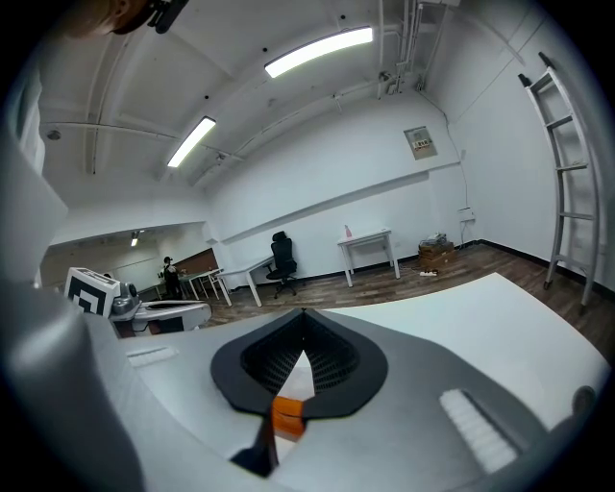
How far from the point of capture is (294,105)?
1745mm

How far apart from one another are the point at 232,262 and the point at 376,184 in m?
3.419

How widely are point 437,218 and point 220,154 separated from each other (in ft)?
11.888

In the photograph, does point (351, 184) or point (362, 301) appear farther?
point (351, 184)

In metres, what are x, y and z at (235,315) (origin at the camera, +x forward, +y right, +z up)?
(2.017, -1.159, -1.214)

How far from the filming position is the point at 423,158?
162.3cm

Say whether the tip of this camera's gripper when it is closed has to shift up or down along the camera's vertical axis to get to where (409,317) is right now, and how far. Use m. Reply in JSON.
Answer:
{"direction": "down", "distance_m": 0.163}

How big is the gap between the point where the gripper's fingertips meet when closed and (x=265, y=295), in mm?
2726

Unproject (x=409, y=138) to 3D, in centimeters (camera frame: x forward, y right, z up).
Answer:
(162.6, 148.2, 147.8)

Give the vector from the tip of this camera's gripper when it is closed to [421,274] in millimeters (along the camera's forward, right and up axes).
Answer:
(1432, 1421, -387)

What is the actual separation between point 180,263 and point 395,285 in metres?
5.663

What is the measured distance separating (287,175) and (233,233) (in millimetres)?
1760

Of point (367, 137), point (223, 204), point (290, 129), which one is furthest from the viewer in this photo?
point (223, 204)

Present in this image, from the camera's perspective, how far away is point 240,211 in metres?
2.819

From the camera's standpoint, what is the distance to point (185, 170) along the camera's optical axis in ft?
7.689

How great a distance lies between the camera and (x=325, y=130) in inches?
78.94

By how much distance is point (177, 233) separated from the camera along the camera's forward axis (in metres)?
3.528

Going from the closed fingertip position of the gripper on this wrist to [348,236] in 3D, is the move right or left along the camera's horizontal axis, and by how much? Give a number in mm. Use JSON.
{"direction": "right", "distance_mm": 583}

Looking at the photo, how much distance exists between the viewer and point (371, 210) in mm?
2100

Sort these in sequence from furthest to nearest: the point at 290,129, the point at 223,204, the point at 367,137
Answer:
the point at 223,204 > the point at 290,129 > the point at 367,137

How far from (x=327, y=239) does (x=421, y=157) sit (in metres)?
1.952

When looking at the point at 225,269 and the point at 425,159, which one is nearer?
the point at 425,159

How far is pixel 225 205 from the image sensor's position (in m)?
2.929

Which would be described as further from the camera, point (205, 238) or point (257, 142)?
point (205, 238)

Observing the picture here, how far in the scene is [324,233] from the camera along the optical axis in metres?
2.413

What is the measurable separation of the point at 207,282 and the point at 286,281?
257.6cm

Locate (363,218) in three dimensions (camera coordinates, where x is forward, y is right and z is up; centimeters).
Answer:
(215.8, 84.8, 32.2)
